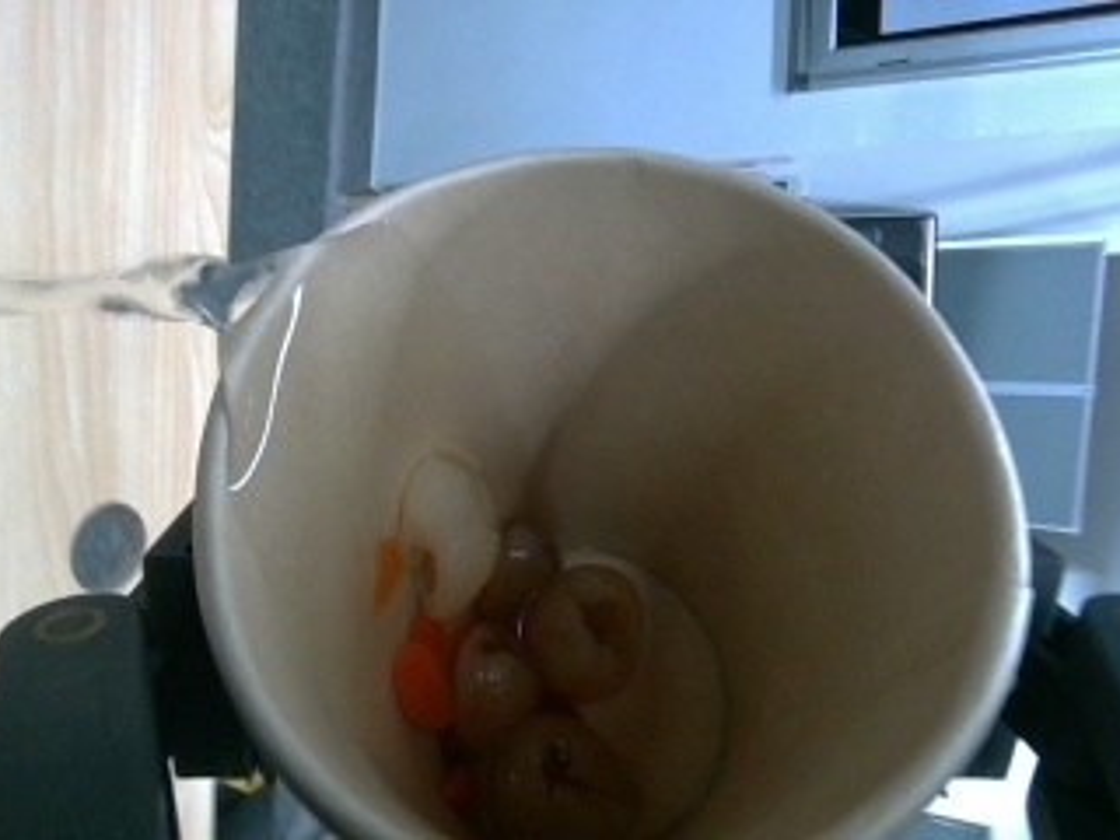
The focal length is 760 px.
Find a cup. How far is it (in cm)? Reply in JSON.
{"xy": [600, 320], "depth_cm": 11.1}
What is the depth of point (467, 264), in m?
0.096
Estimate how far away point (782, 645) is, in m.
0.103
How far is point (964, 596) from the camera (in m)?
0.072
